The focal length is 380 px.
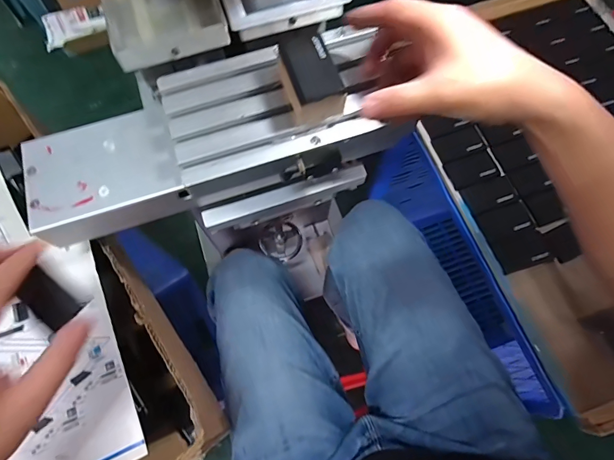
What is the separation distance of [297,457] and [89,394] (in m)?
0.247

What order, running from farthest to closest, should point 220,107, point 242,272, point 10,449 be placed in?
point 242,272, point 220,107, point 10,449

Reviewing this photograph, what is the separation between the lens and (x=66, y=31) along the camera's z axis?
49.1cm

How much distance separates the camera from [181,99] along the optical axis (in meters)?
0.380

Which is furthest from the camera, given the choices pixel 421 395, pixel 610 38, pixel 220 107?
pixel 610 38

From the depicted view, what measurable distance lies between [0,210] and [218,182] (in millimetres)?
305

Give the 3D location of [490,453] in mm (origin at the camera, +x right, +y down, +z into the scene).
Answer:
(205, 251, 444)

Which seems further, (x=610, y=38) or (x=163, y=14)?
(x=610, y=38)

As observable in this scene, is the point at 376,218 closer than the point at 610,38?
Yes

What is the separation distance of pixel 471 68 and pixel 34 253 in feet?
1.168

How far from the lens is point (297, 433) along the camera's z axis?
0.470m

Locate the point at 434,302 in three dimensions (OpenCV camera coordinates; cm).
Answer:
(15.8, 9.0, 48.5)

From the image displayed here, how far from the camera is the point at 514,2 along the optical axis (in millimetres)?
683

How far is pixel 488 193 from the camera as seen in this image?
0.543m

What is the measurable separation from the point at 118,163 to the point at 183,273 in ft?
2.619

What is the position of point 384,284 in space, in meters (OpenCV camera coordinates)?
(0.097, 0.069, 0.490)

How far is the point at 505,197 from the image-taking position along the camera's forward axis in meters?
0.537

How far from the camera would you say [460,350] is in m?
0.473

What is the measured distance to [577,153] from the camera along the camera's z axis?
291 mm

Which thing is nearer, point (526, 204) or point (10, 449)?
point (10, 449)

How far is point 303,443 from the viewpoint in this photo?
469mm

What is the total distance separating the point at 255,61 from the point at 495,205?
37.3 centimetres

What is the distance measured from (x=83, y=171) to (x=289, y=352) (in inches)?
13.07
